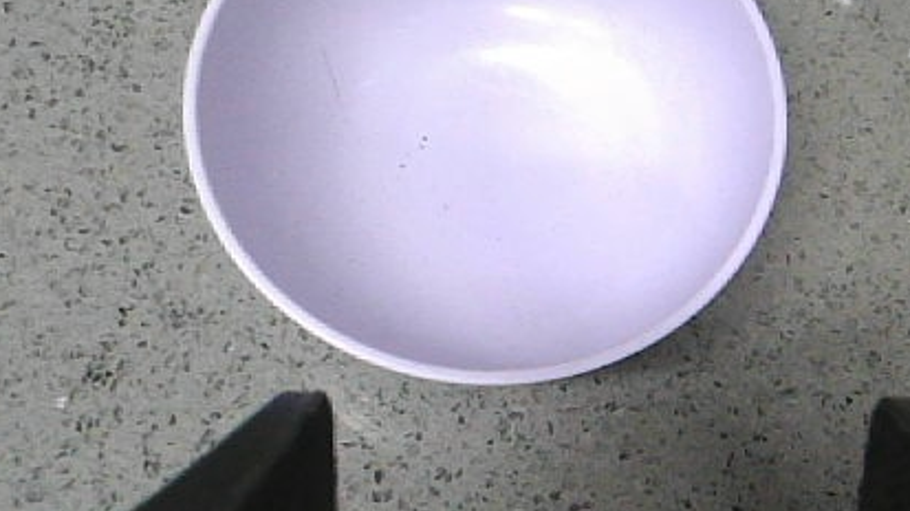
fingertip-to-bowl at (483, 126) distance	18.4 centimeters
